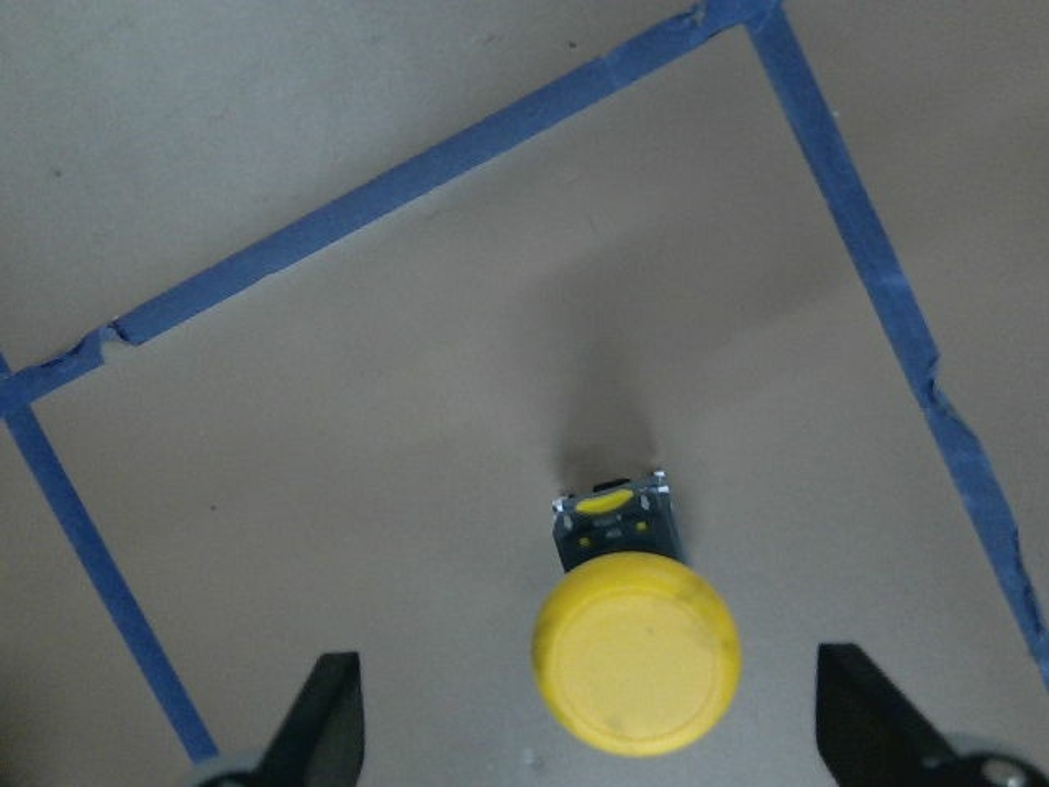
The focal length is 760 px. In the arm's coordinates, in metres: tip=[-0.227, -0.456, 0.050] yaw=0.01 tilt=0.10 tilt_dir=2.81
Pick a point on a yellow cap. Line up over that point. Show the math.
Yellow cap: pixel (635, 640)
Where the gripper would land: (584, 670)
Offset right in the picture ≈ 0.011 m
Offset up in the picture ≈ 0.008 m
Picture right, in the arm's axes = (cos(yaw), sin(yaw)) = (cos(0.01), sin(0.01)) = (1.000, 0.010)
Picture up, in the arm's axes = (-sin(yaw), cos(yaw)) = (-0.010, 1.000)
Move = offset right × picture right + offset up × picture up = 0.011 × (1.000, 0.010) + 0.008 × (-0.010, 1.000) = (0.011, 0.008) m
Target = tip + move = (-0.227, -0.456) + (0.011, 0.008) = (-0.216, -0.448) m
Distance to move = √(0.011² + 0.008²) = 0.014 m
Lined up to begin with (within 0.02 m)? 0.014 < 0.02, so yes
